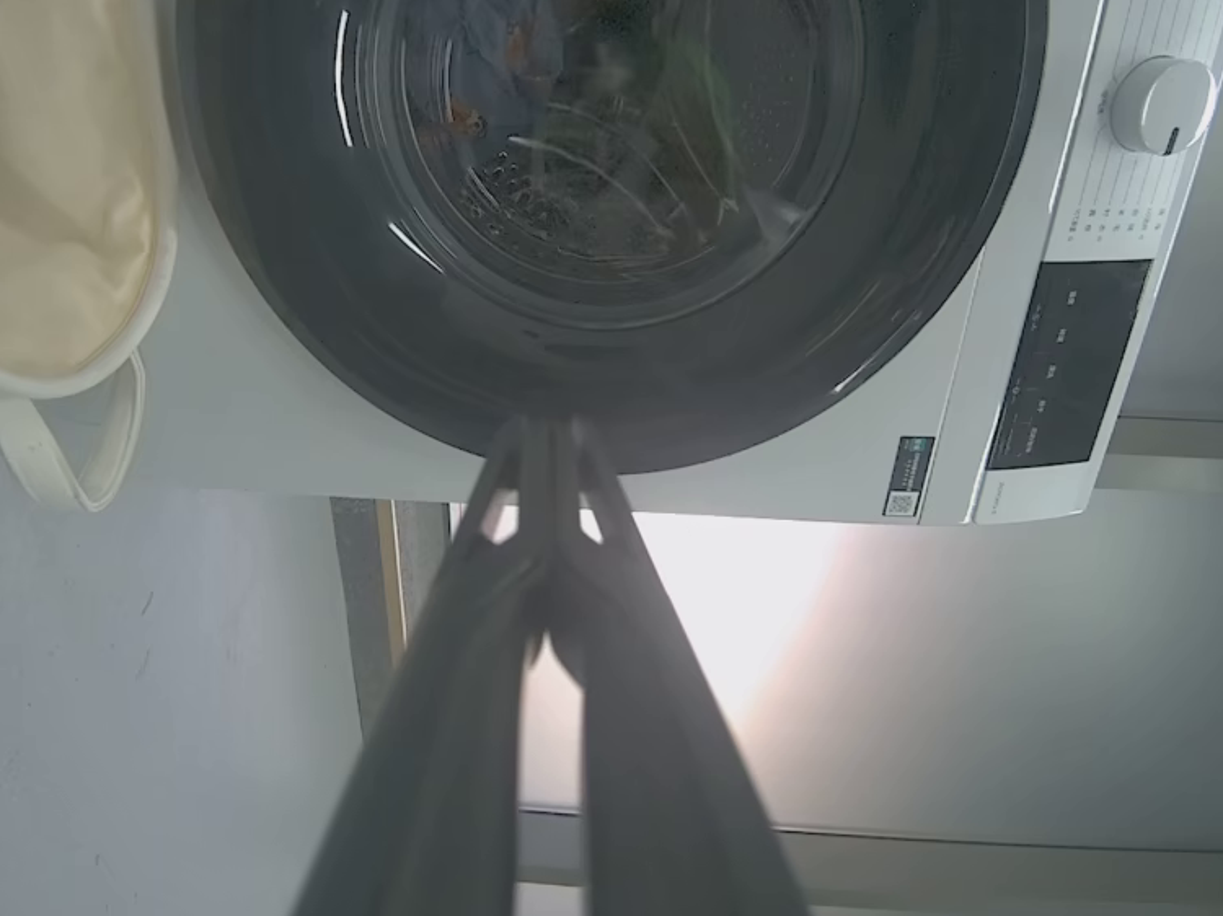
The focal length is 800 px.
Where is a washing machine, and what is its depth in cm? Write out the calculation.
Position in the image: (697, 79)
Endpoints: (183, 153), (1199, 153)
Apparent span = 1199 - 183 = 1016 px
Physical span ≈ 60.4 cm
Depth = focal length × physical span / apparent span = 800 × 60.4 / 1016 = 47.6 cm
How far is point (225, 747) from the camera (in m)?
1.100
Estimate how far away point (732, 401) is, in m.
0.515
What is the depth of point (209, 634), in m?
1.030
